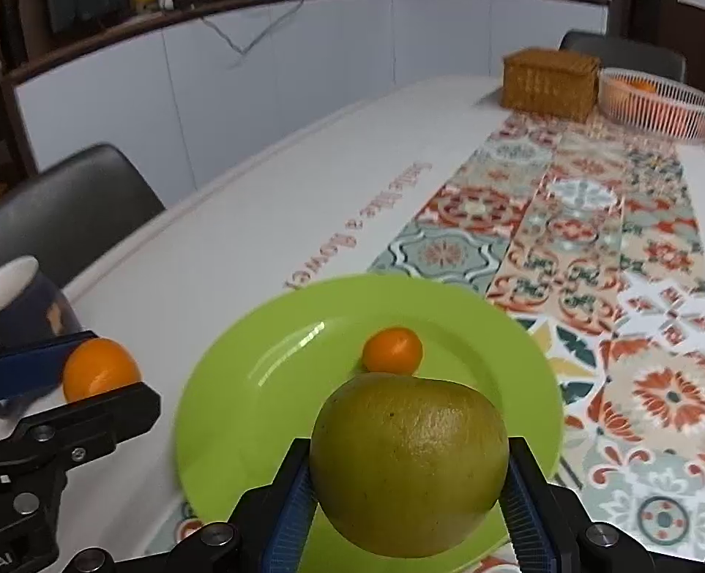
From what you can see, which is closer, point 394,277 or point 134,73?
point 394,277

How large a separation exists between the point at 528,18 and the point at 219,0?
3.743ft

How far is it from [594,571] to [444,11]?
6.528 ft

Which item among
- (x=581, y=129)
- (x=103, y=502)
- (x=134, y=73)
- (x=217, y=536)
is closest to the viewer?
(x=217, y=536)

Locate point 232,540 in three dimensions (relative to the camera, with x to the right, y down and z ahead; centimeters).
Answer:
(-2.2, 4.4, 6.9)

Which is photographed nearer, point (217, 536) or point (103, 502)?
point (217, 536)

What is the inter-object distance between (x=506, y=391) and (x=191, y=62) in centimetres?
111.7

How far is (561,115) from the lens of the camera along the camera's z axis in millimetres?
687

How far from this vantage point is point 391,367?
253mm

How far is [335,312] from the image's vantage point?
31.1cm

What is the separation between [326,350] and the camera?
295mm

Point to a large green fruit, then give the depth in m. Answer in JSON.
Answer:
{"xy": [410, 464], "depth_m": 0.085}

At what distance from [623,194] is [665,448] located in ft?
1.140

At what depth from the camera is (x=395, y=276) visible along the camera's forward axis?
32.4 cm

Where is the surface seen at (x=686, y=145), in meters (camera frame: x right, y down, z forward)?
(0.569, -0.266, 0.604)

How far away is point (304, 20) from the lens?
1279 millimetres

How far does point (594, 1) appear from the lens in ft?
4.260

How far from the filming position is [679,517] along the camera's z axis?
16.9 cm
